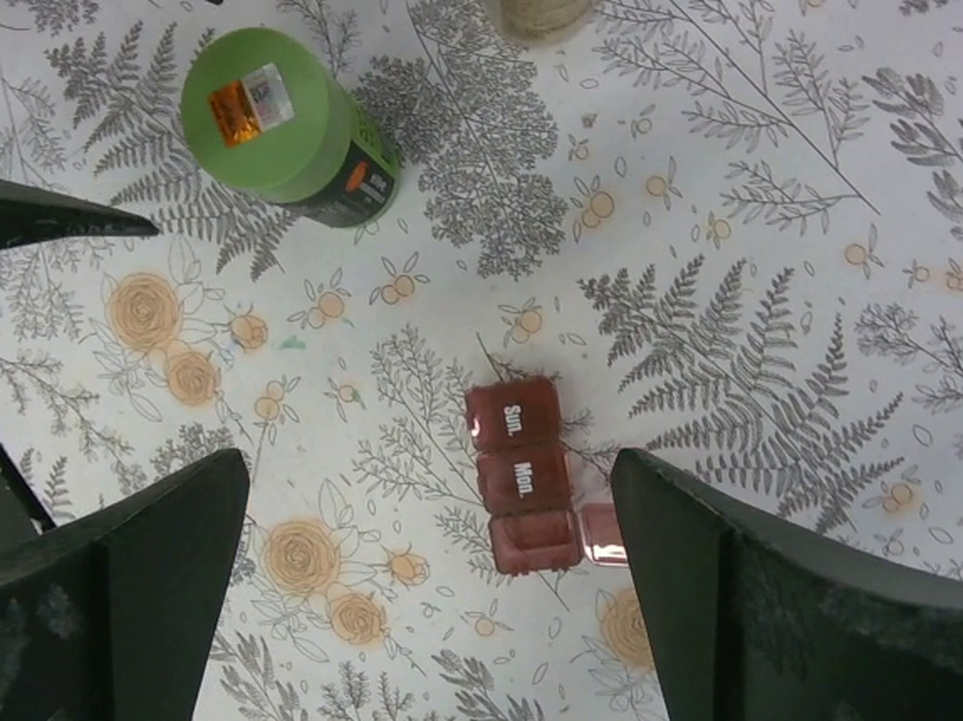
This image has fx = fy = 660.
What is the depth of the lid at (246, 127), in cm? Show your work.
True span ≈ 4.8 cm
Edges: (220, 180), (291, 38)
Apparent span = √((291 − 220)² + (180 − 38)²) = 159 px
Distance from the camera = focal length × true span / apparent span = 660 × 4.8 / 159 = 19.9 cm
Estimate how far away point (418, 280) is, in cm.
30.8
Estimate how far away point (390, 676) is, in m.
0.331
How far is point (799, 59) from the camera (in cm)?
27.2
